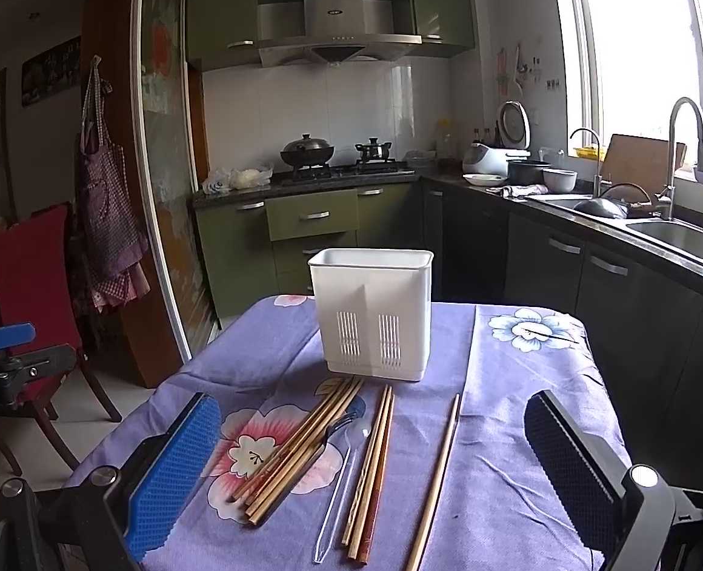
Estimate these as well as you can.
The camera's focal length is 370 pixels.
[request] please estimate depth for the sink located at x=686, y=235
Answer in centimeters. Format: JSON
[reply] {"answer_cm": 81.2}
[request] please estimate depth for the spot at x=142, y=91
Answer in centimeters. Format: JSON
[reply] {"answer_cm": 121.5}
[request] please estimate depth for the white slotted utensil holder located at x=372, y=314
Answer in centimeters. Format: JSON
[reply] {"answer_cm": 44.0}
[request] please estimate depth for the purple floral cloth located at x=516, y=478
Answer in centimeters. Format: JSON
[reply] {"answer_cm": 29.8}
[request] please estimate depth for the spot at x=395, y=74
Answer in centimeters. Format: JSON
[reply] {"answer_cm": 228.3}
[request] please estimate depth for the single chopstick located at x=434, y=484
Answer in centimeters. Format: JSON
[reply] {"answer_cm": 30.7}
